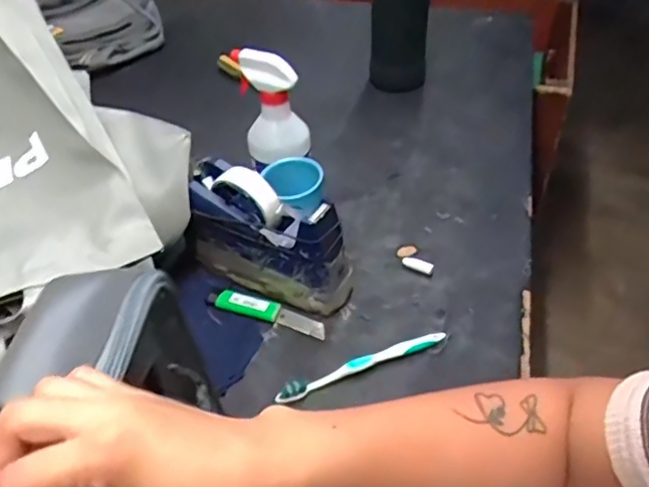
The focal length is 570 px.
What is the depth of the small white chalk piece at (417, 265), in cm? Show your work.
Opposite edges: (401, 259), (433, 270)
True span parallel to the image plane ≈ 3.8 cm
Span in the image = √((433 - 401)² + (270 - 259)²) = 34 px
Distance from the camera = focal length × true span / span in the image = 570 × 3.8 / 34 = 63.7 cm
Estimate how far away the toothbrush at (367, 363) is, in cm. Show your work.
Opposite edges: (274, 399), (447, 335)
True span parallel to the image plane ≈ 18.0 cm
Span in the image = √((447 - 274)² + (399 - 335)²) = 184 px
Distance from the camera = focal length × true span / span in the image = 570 × 18.0 / 184 = 55.8 cm
